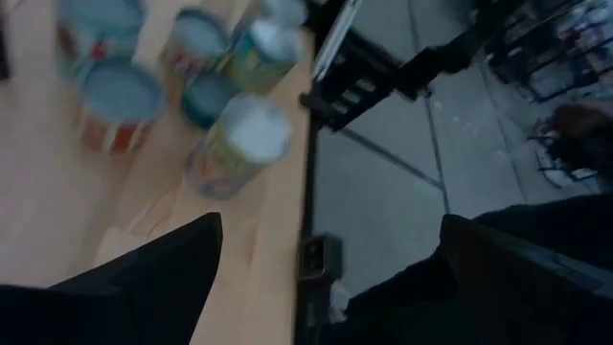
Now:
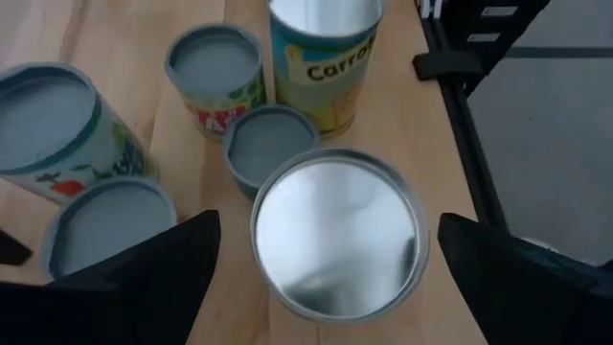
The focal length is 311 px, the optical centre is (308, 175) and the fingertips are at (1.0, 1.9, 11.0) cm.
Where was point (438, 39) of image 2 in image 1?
[315, 91]
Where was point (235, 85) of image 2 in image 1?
[212, 52]
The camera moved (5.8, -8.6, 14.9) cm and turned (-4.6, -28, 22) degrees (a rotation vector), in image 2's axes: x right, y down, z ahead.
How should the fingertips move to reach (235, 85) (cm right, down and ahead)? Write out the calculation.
Same point in image 1: (212, 52)
Lens distortion: small
With the camera's turn undone = (212, 52) rotated by (4.6, 28, -22) degrees = (321, 47)
Disparity in x = 321 − 235 = 86 px
Pixels from centre = 321 − 308 = 13 px
Depth = (focal length × move right − pixels from centre × move ahead) / disparity = (311 × 5.8 − 13 × 14.9) / 86 = (1803.8 − 193.7) / 86 = 1610.1 / 86 = 18.7 cm
Right of the camera = (x − centre x) × depth / focal length = (235 − 308) × 18.7 / 311 = -4.4 cm
Down from the camera = (y − centre y) × depth / focal length = (85 − 175) × 18.7 / 311 = -5.4 cm
Offset = (right, down, depth) − fingertips = (-4.4, -5.4, 18.7) − (1.0, 1.9, 11.0) = (-5.4, -7.3, 7.7) cm
Between the fingers? no
